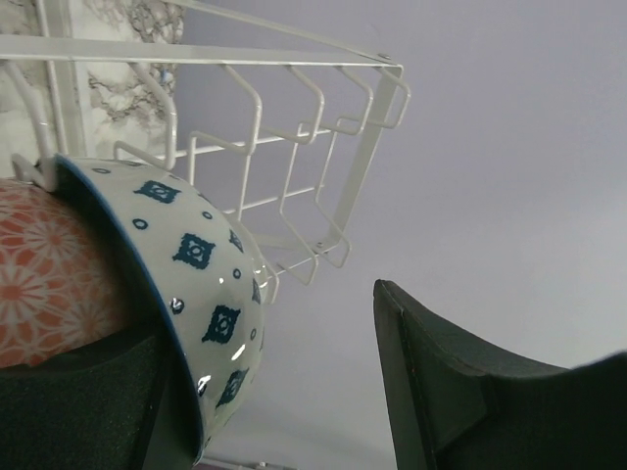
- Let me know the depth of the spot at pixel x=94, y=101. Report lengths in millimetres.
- Estimated at 280 mm.
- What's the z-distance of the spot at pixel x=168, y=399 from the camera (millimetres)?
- Maybe 90 mm.
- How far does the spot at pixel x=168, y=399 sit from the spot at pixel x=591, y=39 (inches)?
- About 21.4 in, straight-line.
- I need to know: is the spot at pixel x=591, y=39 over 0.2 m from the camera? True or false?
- True.
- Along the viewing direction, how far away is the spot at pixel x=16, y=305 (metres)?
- About 0.081 m.
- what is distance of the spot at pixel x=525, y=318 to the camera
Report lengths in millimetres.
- It's about 550 mm away.
